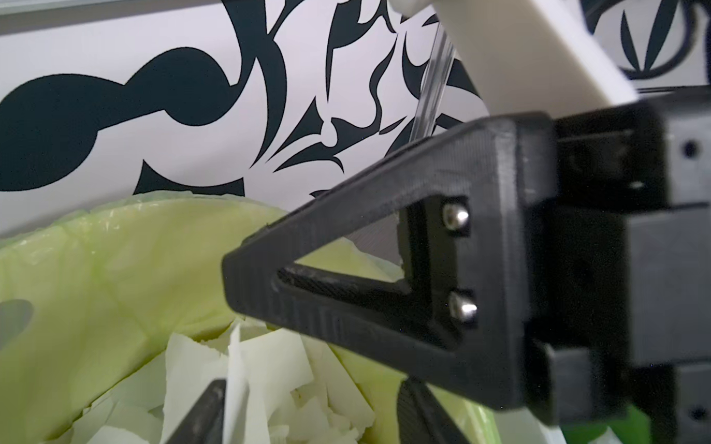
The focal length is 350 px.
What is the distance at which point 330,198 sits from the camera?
0.084m

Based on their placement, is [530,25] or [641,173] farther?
[530,25]

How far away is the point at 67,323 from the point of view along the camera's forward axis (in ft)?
0.646

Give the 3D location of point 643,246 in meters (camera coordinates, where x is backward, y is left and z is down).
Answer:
(-0.068, -0.049, 0.004)

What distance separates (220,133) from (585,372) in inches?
15.09

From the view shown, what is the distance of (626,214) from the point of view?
0.069 metres

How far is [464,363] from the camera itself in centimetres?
8.4

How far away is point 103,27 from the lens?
0.774 ft

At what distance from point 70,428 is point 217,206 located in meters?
0.184

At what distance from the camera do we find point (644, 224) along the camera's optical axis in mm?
68

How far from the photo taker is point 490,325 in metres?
0.082

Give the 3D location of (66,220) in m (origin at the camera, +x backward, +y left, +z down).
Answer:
(-0.176, 0.163, 0.000)

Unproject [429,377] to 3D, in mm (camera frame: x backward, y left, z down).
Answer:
(-87, -17, 34)

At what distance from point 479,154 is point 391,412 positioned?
0.059 m

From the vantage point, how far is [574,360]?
7.9 cm

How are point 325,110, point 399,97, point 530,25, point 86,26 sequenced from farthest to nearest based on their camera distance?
point 399,97, point 325,110, point 86,26, point 530,25

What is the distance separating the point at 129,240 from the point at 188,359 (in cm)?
8.5

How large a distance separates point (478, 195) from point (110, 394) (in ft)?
0.953

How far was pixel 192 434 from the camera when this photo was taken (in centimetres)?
7.3

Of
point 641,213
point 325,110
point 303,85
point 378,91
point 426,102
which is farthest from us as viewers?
point 426,102

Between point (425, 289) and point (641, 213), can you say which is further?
point (425, 289)

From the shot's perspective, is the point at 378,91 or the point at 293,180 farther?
the point at 378,91

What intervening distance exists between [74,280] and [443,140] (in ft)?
0.727
